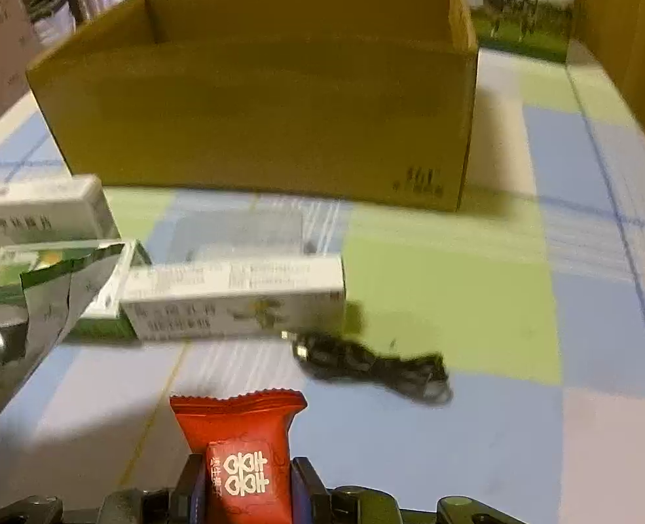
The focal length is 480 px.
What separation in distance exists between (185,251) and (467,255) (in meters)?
0.199

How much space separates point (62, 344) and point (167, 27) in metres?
0.392

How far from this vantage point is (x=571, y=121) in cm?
47.2

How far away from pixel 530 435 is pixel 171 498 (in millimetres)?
209

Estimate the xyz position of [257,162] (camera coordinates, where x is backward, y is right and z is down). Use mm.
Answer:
(-367, -48, -76)

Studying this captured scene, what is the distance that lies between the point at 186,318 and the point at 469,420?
0.169 metres

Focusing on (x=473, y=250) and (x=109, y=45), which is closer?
(x=473, y=250)

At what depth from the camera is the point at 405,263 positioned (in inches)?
12.93

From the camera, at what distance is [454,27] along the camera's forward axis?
389 millimetres

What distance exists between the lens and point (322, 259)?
277 mm

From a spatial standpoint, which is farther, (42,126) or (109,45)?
(42,126)

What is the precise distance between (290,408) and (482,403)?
5.88 inches

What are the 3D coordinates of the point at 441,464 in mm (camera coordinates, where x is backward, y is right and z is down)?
(-228, 63, 99)

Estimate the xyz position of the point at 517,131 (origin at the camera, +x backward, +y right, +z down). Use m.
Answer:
(-0.450, 0.195, -0.134)

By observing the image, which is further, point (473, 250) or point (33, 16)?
point (33, 16)

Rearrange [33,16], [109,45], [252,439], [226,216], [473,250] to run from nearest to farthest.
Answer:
1. [252,439]
2. [473,250]
3. [226,216]
4. [109,45]
5. [33,16]

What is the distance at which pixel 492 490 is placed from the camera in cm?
21.6

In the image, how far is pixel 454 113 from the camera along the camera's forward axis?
30.2 centimetres

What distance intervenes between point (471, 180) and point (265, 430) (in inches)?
12.39

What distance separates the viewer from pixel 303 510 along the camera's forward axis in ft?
0.341

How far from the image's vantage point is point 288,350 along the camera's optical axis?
0.281 metres

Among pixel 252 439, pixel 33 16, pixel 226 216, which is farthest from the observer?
pixel 33 16

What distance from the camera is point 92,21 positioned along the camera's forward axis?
397 mm
